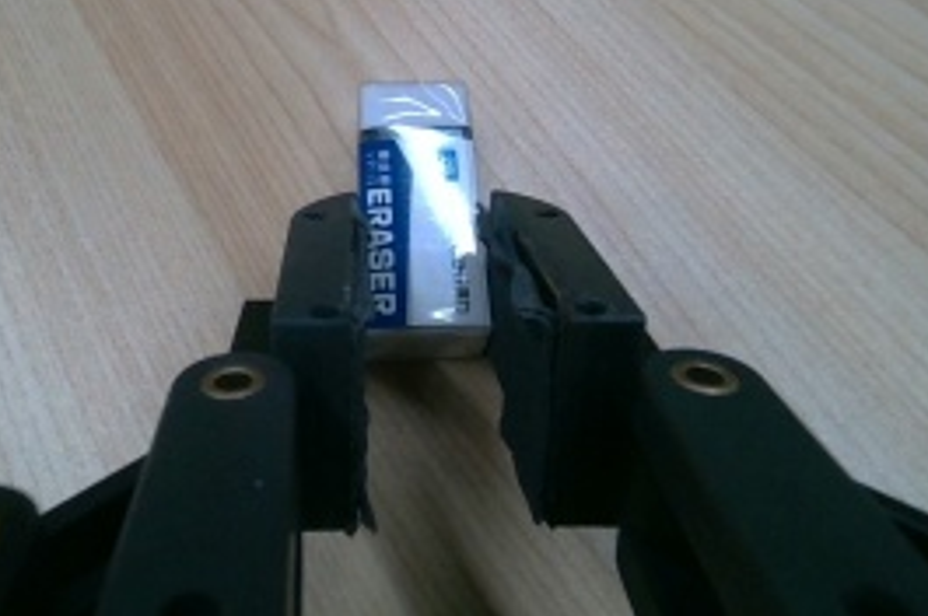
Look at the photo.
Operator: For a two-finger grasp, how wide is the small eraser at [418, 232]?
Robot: 1.4 cm
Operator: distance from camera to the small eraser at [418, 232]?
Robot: 8.9 cm
